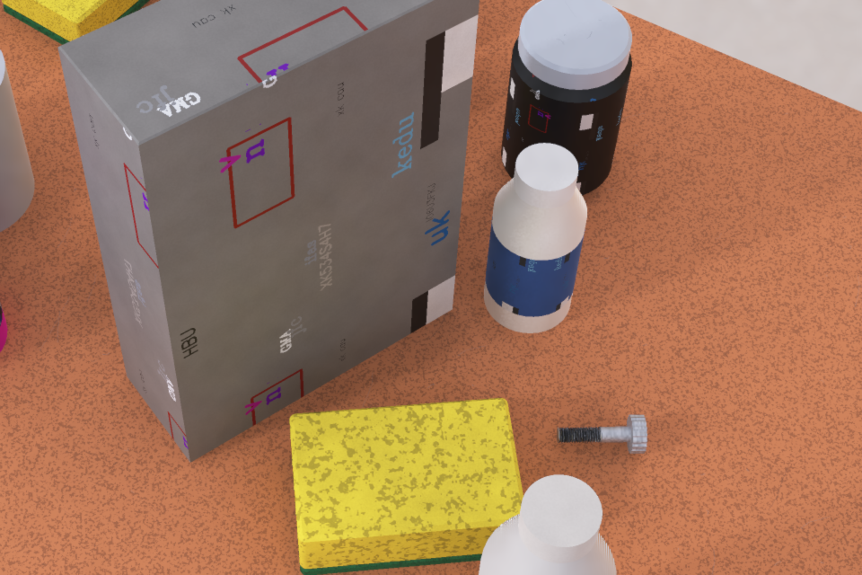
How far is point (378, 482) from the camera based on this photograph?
734 mm

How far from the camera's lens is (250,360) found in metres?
0.745

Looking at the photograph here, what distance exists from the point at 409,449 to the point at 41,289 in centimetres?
22.6

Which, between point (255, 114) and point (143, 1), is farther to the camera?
point (143, 1)

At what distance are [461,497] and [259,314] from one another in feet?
0.409

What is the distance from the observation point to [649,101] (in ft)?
3.057

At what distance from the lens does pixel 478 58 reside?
946 mm

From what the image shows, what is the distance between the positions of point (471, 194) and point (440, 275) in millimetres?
95

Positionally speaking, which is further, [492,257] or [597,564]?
[492,257]

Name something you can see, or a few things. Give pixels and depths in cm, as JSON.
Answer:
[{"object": "sponge", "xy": [402, 484], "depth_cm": 73.4}, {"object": "bolt", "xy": [610, 434], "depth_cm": 78.2}]

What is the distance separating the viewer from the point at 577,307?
84.2 cm

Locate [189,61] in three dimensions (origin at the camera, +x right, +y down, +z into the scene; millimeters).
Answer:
(-93, -87, 613)

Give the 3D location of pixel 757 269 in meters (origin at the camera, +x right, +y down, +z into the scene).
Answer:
(0.176, -0.010, 0.862)

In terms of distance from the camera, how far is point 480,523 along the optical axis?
72.5 centimetres

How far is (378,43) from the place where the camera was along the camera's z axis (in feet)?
2.088

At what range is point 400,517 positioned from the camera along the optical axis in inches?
28.51

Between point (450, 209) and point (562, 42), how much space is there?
0.379ft

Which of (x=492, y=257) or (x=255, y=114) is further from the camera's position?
(x=492, y=257)
